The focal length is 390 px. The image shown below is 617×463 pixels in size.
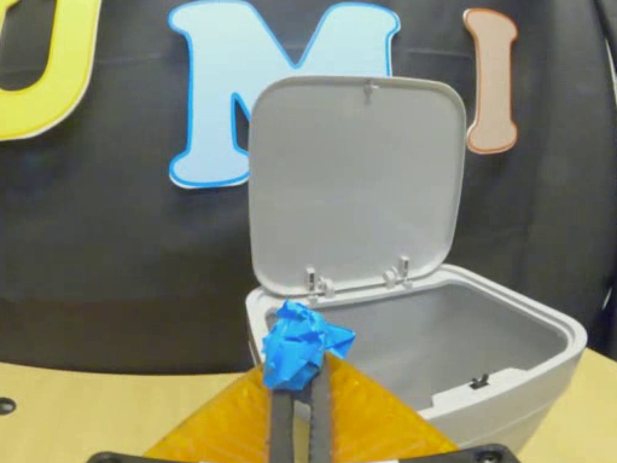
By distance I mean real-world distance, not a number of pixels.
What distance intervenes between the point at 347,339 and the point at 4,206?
2.037ft

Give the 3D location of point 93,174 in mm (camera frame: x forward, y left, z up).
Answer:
(518, 329, 91)

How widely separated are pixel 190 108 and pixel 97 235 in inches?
10.63

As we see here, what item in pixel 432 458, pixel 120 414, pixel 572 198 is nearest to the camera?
pixel 432 458

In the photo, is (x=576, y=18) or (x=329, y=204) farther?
(x=576, y=18)

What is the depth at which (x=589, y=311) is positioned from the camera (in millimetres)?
772

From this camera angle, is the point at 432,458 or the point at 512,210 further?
the point at 512,210

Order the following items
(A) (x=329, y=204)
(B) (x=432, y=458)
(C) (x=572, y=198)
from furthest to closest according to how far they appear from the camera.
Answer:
(C) (x=572, y=198), (A) (x=329, y=204), (B) (x=432, y=458)

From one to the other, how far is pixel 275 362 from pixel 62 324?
0.63 meters

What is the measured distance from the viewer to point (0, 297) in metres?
0.53

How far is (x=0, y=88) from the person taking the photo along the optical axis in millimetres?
442

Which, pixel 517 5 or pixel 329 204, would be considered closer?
pixel 329 204

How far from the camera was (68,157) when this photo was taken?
0.50 m

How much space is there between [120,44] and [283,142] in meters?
0.39

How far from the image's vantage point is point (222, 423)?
9.6cm

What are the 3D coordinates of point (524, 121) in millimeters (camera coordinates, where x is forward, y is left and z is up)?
(649, -432, 233)

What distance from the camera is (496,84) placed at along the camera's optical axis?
0.61 m

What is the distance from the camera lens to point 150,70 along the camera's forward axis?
499 mm

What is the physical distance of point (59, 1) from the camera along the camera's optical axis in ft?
1.39

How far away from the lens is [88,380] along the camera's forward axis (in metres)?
0.57

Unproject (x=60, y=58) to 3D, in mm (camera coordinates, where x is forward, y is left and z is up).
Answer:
(455, 390, 296)

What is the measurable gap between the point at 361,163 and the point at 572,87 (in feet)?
2.06

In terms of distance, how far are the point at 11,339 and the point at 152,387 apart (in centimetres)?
30.7
